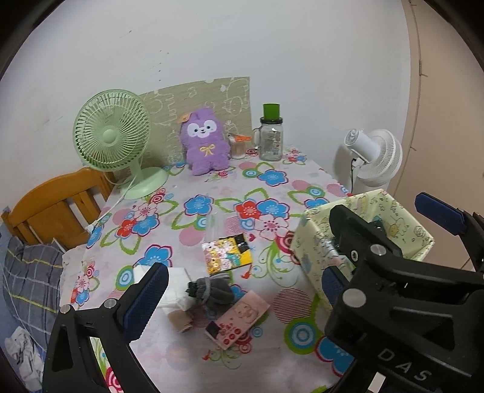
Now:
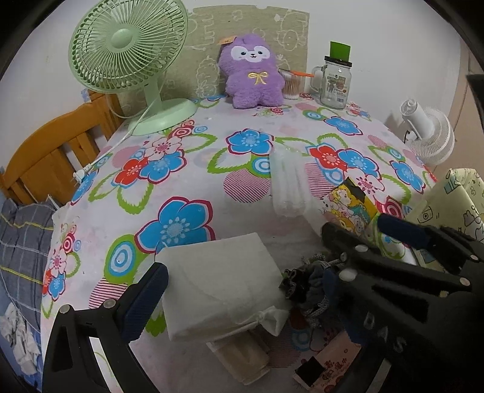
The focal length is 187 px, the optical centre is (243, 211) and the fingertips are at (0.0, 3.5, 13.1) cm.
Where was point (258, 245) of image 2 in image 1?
[182, 271]
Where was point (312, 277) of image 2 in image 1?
[198, 284]
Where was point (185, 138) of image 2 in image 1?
[159, 204]
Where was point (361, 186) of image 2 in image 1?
[267, 227]
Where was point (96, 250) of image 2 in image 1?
[109, 275]
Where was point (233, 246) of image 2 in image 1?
[173, 271]
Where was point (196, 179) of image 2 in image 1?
[165, 233]
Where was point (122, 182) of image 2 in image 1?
[121, 235]
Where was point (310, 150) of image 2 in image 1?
[236, 206]
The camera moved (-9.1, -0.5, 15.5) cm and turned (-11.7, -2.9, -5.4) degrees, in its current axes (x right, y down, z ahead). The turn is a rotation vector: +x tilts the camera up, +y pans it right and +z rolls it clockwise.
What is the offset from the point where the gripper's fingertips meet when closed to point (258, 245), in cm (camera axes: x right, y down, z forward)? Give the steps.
Match in image 1: (182, 271)
Lens distortion: too large to triangulate
Depth by eye ≈ 14.3 cm
Right of the camera = (x - centre x) × depth / focal length = (258 - 243) × 14.3 / 187 = 1.1 cm
Down from the camera = (y - centre y) × depth / focal length = (245 - 211) × 14.3 / 187 = 2.6 cm
From the fingertips = (right, down, depth) - fingertips = (1.1, 2.6, 14.3) - (0.0, 3.5, 13.1) = (1.1, -0.9, 1.2) cm
Would closing now pinch that exact spot? maybe
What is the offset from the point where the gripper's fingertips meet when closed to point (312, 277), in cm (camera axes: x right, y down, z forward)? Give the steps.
Match in image 1: (198, 284)
Lens distortion: too large to triangulate
Depth by eye ≈ 11.3 cm
Right of the camera ≈ 4.5 cm
Down from the camera ≈ 4.4 cm
From the fingertips = (right, down, depth) - fingertips = (4.5, 4.4, 11.3) - (0.0, 3.5, 13.1) = (4.5, 0.9, -1.8) cm
Would closing now pinch that exact spot? maybe
